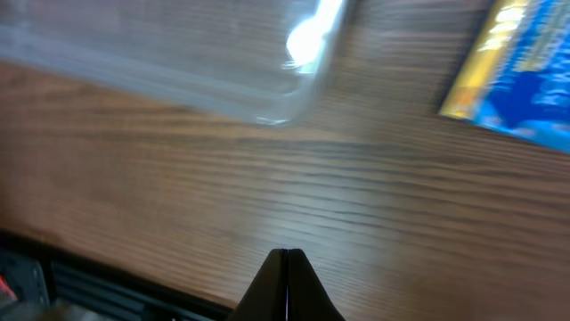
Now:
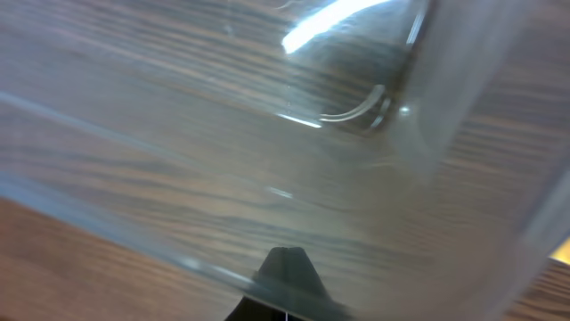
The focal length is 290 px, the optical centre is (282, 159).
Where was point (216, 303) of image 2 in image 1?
[237, 210]
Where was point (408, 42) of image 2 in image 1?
out of view
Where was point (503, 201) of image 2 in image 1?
[425, 92]
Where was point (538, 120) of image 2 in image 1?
[436, 29]
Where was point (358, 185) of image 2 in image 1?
[325, 97]
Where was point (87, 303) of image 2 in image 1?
[144, 228]
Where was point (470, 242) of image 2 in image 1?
[409, 128]
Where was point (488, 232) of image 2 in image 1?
[419, 118]
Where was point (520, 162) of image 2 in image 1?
[431, 62]
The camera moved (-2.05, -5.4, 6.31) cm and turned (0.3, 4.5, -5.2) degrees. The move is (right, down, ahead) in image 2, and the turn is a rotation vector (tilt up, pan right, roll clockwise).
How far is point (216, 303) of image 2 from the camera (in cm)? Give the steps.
Same point in image 1: (237, 210)
Lens distortion: small
With the camera's turn undone = (237, 210) rotated by (-0.3, -4.5, 5.2) degrees = (209, 207)
Parallax in y = 207 - 303 = -96 px
Pixels from centre = 207 - 159 = 48 px
Depth = (focal length * move down - pixels from centre * move ahead) / parallax = (290 * (-5.4) - 48 * 6.31) / (-96) = (-1566 - 302.88) / (-96) = -1868.88 / (-96) = 19.5 cm
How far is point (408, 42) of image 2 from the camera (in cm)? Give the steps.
Same point in image 1: out of view, so can't triangulate
Depth: about 12.3 cm
